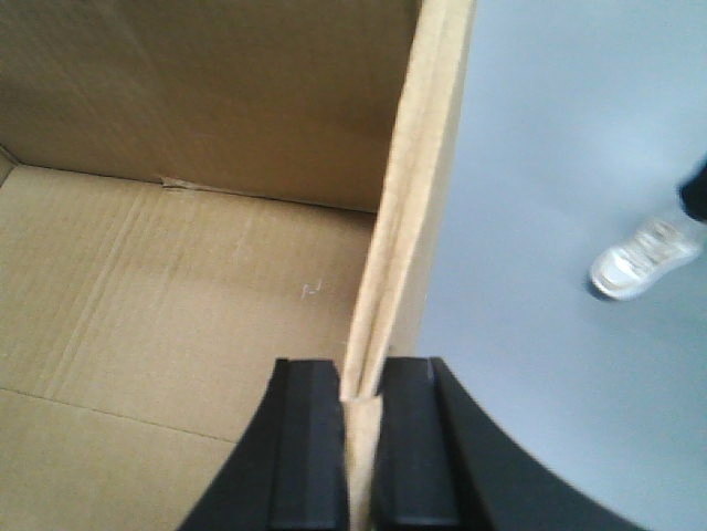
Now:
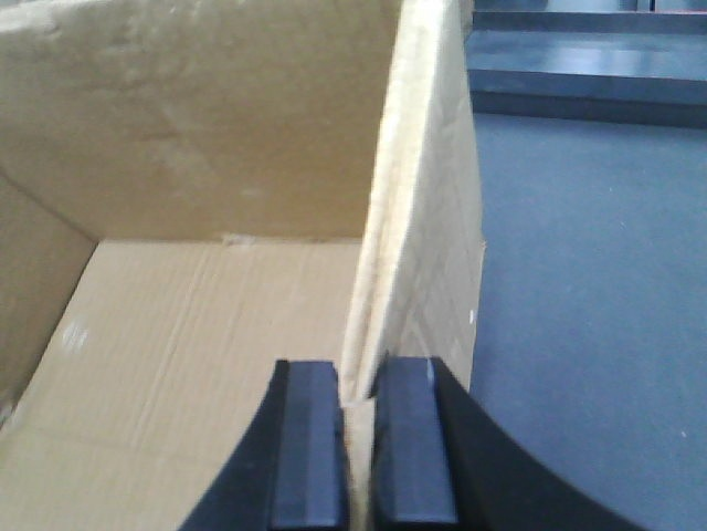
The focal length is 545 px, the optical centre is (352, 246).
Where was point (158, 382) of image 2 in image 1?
[86, 334]
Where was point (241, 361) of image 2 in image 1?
[182, 320]
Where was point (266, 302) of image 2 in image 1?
[214, 259]
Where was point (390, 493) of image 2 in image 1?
on the gripper
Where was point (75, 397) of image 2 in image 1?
out of view
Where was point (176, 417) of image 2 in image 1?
[105, 375]
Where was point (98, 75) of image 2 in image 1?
out of view
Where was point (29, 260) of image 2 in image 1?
out of view
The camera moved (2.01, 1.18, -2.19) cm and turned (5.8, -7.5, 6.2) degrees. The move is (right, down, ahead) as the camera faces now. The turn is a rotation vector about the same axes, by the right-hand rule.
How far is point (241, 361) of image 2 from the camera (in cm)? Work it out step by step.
Match in image 1: (182, 320)
Lens distortion: small
Without the rotation = (182, 320) rotated by (-5.8, 7.5, -6.2) degrees = (267, 388)
Parallax in y = 388 - 361 = 27 px
Pixels from centre = 388 - 246 = 142 px
Depth = (focal length * move down - pixels from centre * move ahead) / parallax = (545 * 1.18 - 142 * (-2.19)) / 27 = (643.1 - (-310.98)) / 27 = 954.08 / 27 = 35.3 cm
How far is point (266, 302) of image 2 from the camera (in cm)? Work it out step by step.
Match in image 1: (214, 259)
Lens distortion: small
Without the rotation = (214, 259) rotated by (-5.8, 7.5, -6.2) degrees = (292, 324)
Parallax in x = 292 - 266 = 26 px
Pixels from centre = 292 - 352 = -60 px
Depth = (focal length * move right - pixels from centre * move ahead) / parallax = (545 * 2.01 - (-60) * (-2.19)) / 26 = (1095.45 - 131.4) / 26 = 964.05 / 26 = 37.1 cm
